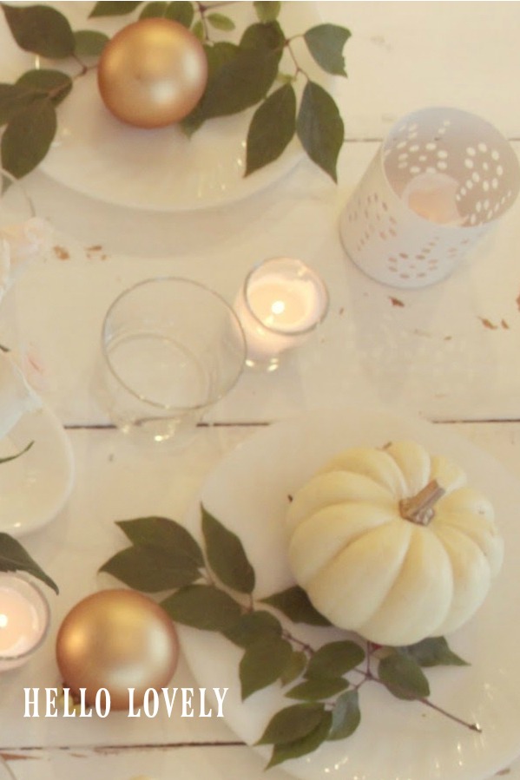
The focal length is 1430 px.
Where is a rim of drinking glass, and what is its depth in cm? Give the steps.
Pixel: (212, 295)
Edge pixels: (113, 300), (238, 378)
Span in the image = sqrt((238 - 113)**2 + (378 - 300)**2) = 147 px
Actual span ~ 7.9 cm
Depth = focal length * actual span / span in the image = 1430 * 7.9 / 147 = 76.9 cm
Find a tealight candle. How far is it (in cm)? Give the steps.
Pixel: (279, 308)
Edge pixels: (253, 365), (300, 260)
Span in the image = sqrt((300 - 253)**2 + (365 - 260)**2) = 115 px
Actual span ~ 6.5 cm
Depth = focal length * actual span / span in the image = 1430 * 6.5 / 115 = 80.8 cm
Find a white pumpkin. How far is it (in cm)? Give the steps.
Pixel: (393, 544)
Edge pixels: (291, 504), (489, 580)
Span in the image = sqrt((489 - 291)**2 + (580 - 504)**2) = 212 px
Actual span ~ 10.5 cm
Depth = focal length * actual span / span in the image = 1430 * 10.5 / 212 = 70.8 cm
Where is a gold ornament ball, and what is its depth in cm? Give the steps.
Pixel: (116, 646)
Edge pixels: (56, 651), (177, 642)
Span in the image = sqrt((177 - 56)**2 + (651 - 642)**2) = 121 px
Actual span ~ 5.8 cm
Depth = focal length * actual span / span in the image = 1430 * 5.8 / 121 = 68.5 cm
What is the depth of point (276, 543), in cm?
75.0
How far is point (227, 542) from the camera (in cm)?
73.9
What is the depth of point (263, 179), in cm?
82.0
